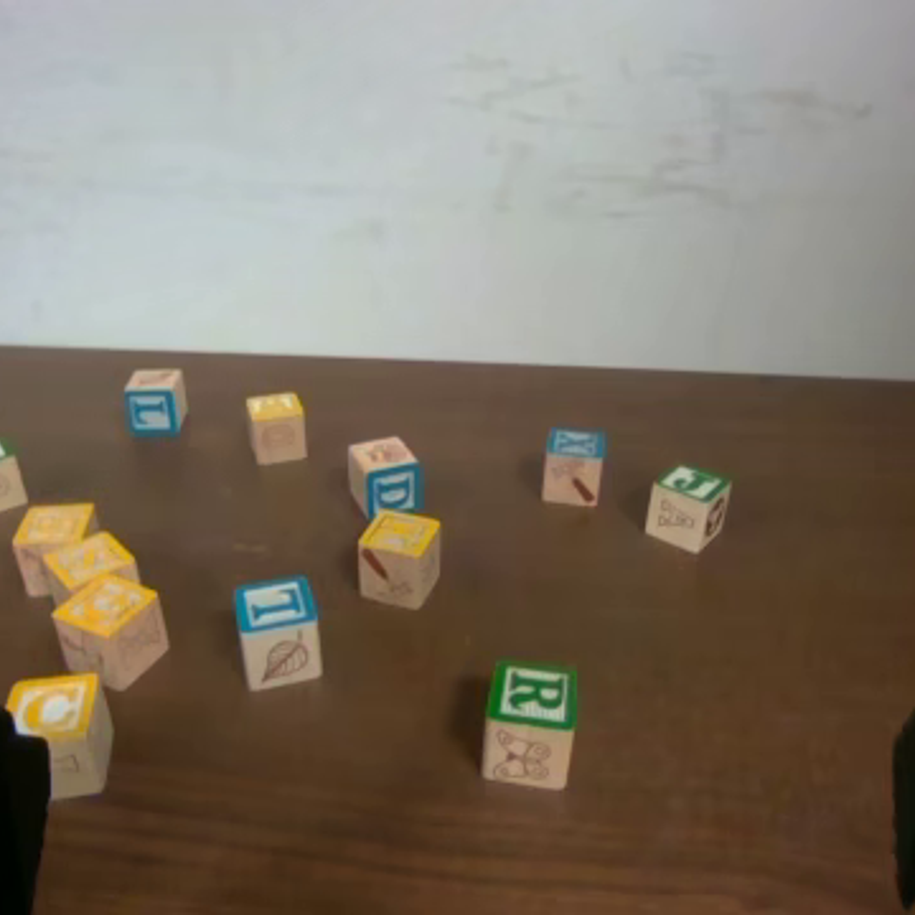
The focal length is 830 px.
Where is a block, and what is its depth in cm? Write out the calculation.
Location: (532, 687)
Edge pixels: (522, 782), (539, 664)
Size in pixels = √((539 - 522)² + (782 - 664)²) = 119 px
Real size ≈ 4.2 cm
Distance = focal length × real size / size in pixels = 830 × 4.2 / 119 = 29.3 cm
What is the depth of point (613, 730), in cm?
31.8
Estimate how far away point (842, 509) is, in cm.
46.4
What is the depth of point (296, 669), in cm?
33.5
